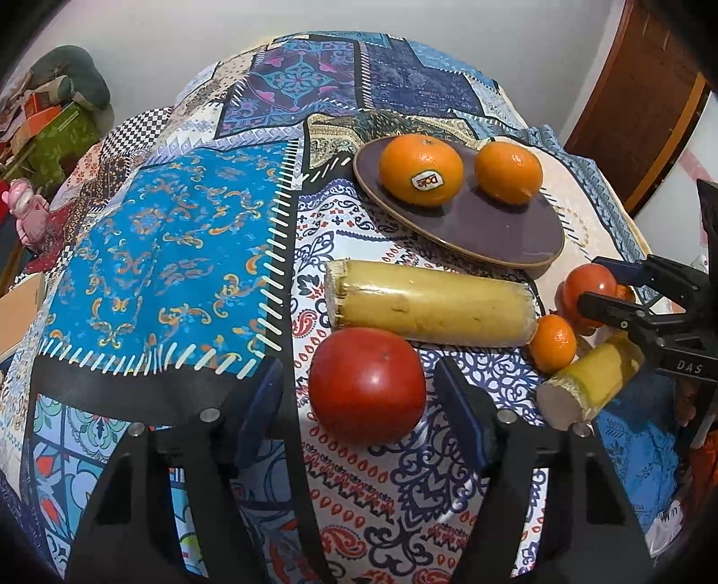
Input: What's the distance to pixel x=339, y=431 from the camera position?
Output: 0.089m.
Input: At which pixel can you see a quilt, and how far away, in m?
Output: x=170, y=251, 0.146m
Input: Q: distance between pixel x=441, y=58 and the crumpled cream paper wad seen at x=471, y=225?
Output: Not visible.
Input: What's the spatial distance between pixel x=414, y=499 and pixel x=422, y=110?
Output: 0.457m.
